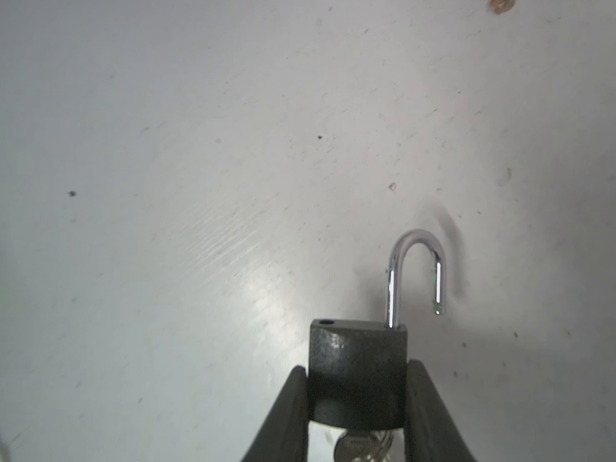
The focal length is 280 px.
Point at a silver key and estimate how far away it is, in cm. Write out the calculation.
Position in the image: (356, 442)
Endpoints: (335, 446), (391, 446)
Size in the image = 391 - 335 = 56 px
Real size ≈ 1.7 cm
Distance from the camera = focal length * real size / size in the image = 280 * 1.7 / 56 = 8.5 cm
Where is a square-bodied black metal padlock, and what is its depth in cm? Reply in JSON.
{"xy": [357, 352], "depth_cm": 8.6}
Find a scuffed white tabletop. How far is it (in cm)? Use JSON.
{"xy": [137, 135], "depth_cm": 14.4}
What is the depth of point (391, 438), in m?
0.085
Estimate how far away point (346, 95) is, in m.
0.131
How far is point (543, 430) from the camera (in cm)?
10.9
